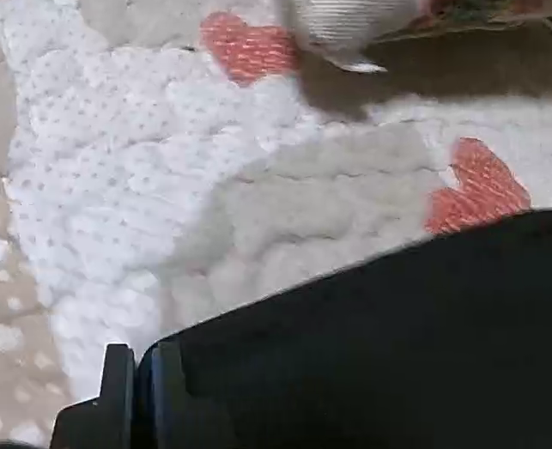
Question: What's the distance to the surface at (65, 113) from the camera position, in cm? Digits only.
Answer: 15.3

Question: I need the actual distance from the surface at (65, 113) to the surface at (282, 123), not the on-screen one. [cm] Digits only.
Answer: 7.4

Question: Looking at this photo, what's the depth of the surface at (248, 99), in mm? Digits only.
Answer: 183

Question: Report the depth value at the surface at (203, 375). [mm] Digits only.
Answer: 128

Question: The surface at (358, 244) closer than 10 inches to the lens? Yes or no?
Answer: Yes

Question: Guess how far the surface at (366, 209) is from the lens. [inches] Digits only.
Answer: 7.1

